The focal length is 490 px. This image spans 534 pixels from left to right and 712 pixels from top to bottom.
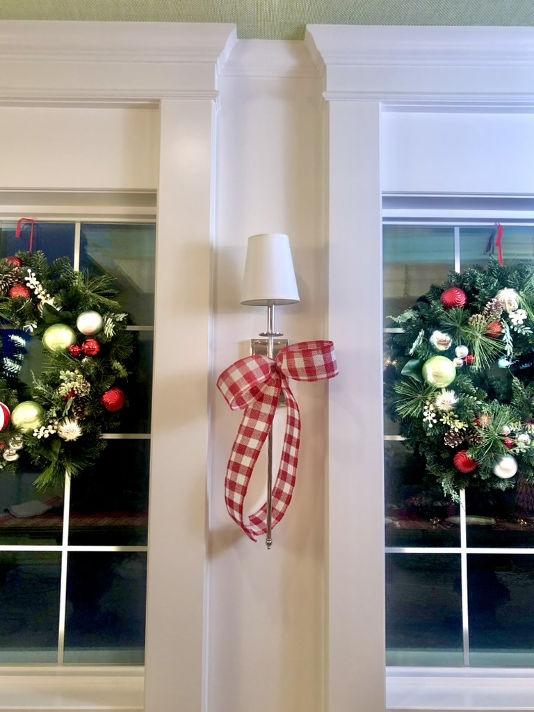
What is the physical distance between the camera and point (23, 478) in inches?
58.5

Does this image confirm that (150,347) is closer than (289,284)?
No

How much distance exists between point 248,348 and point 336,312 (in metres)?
0.27

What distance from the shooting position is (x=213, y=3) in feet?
4.33

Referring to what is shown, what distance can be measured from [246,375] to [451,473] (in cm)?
65

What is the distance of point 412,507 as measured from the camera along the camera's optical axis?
1466 mm

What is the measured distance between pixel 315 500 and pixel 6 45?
5.06 ft

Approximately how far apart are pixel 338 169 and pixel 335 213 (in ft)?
0.42

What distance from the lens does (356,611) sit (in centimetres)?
129

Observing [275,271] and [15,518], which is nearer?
[275,271]

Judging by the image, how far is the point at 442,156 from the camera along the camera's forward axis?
143 cm

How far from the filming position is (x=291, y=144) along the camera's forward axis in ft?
4.75

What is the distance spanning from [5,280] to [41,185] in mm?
288

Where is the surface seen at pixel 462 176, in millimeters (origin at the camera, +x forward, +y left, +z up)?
(1424, -565, 519)

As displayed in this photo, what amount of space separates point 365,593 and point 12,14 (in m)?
1.84

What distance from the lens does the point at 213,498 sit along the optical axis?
137cm

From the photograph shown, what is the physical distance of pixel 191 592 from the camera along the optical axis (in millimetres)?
1292

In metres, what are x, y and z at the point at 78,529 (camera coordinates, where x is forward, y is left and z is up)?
(1.48, 0.57, -0.52)

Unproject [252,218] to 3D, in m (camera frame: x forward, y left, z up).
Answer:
(1.43, 0.04, 0.40)

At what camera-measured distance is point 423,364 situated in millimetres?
1385
